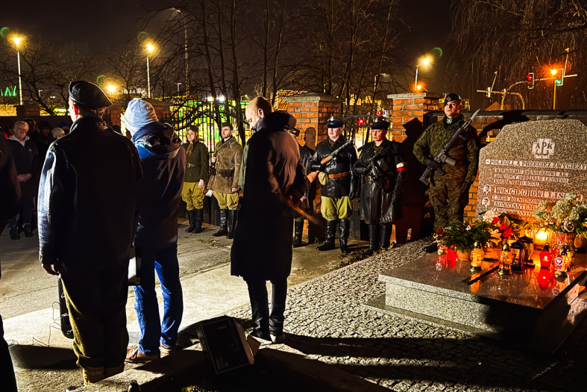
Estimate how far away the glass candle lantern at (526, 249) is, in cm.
556.6
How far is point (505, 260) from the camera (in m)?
5.332
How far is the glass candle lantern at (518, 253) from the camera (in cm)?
539.8
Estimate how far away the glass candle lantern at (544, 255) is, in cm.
549.6
